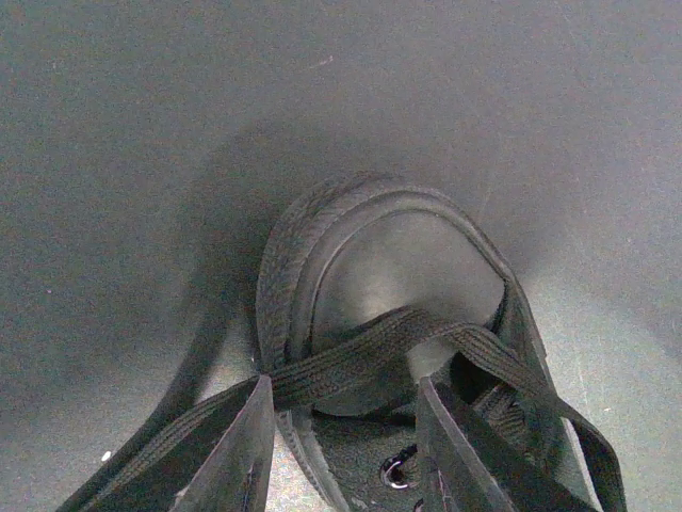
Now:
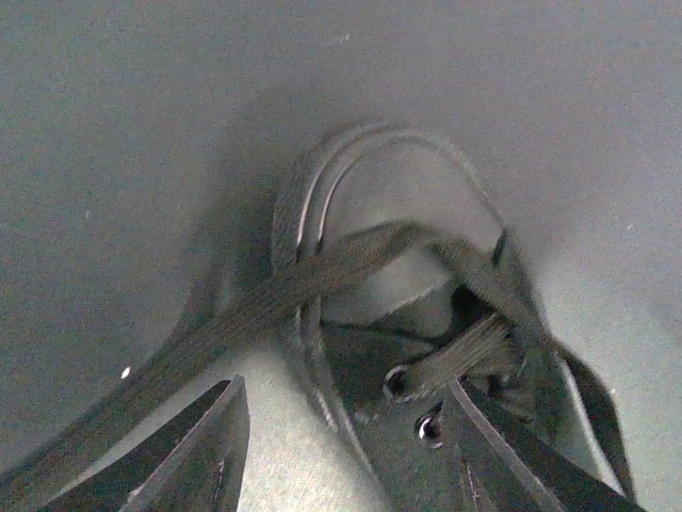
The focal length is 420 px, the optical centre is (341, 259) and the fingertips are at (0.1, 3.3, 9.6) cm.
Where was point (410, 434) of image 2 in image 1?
out of view
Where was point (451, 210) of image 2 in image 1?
[452, 279]
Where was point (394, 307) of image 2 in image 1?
[391, 396]
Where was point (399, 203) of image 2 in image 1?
[396, 285]
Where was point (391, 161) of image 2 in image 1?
[387, 238]
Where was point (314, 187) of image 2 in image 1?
[300, 275]
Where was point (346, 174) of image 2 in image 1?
[336, 258]
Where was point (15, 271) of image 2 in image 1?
out of view
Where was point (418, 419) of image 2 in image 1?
[415, 505]
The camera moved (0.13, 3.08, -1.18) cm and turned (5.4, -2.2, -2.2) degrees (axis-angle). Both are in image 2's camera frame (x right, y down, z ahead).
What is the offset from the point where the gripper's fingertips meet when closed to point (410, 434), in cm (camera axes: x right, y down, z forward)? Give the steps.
In image 1: out of view, so can't triangulate
Depth by eye ≈ 11.3 cm
Right of the camera = (x − centre x) × depth / focal length = (410 − 341) × 11.3 / 420 = 1.9 cm
Down from the camera = (y − centre y) × depth / focal length = (434 − 259) × 11.3 / 420 = 4.7 cm
Offset = (right, down, depth) − fingertips = (1.9, 4.7, 11.3) − (0.1, 3.3, 9.6) = (1.8, 1.4, 1.7) cm
If I closed now, would that point be between the fingertips? no
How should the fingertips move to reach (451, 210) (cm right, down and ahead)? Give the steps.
In image 1: (452, 279)
Lens distortion: small
With the camera's turn undone = (452, 279) rotated by (-5.4, 2.2, 2.2) degrees = (469, 324)
Parallax in y = 324 − 210 = 114 px
Pixels from centre = 324 − 259 = 65 px
Depth = (focal length × move down − pixels from centre × move ahead) / parallax = (420 × 3.08 − 65 × (-1.18)) / 114 = (1293.6 − (-76.7)) / 114 = 1370.3 / 114 = 12.0 cm
Right of the camera = (x − centre x) × depth / focal length = (451 − 341) × 12.0 / 420 = 3.1 cm
Down from the camera = (y − centre y) × depth / focal length = (210 − 259) × 12.0 / 420 = -1.4 cm
Offset = (right, down, depth) − fingertips = (3.1, -1.4, 12.0) − (0.1, 3.3, 9.6) = (3.0, -4.7, 2.4) cm
If I closed now, would that point be between the fingertips? no
